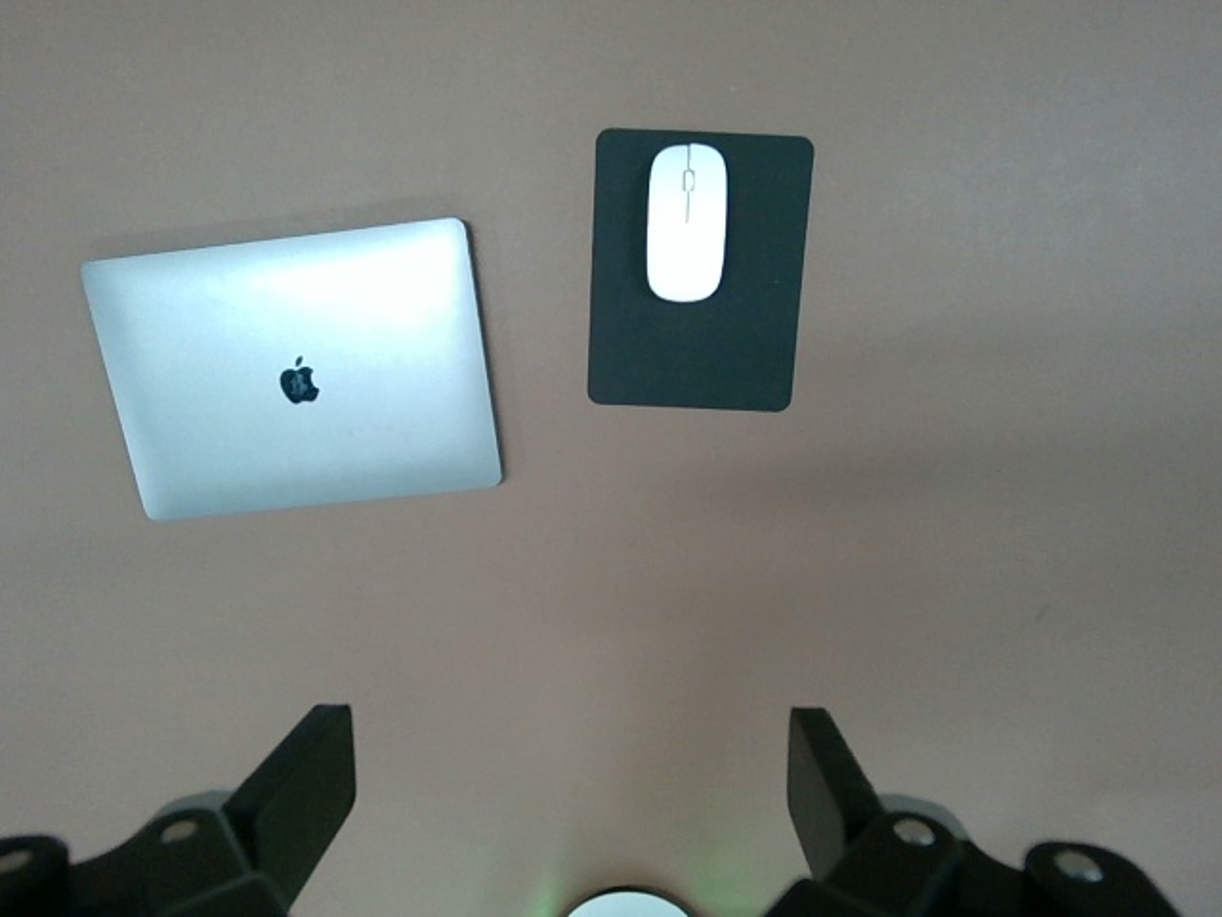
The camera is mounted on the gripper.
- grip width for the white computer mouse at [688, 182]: 5.5cm
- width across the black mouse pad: 16.3cm
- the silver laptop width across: 21.1cm
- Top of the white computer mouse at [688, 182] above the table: 2.4cm
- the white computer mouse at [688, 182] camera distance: 54.1cm
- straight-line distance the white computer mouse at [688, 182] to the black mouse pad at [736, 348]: 13.2cm
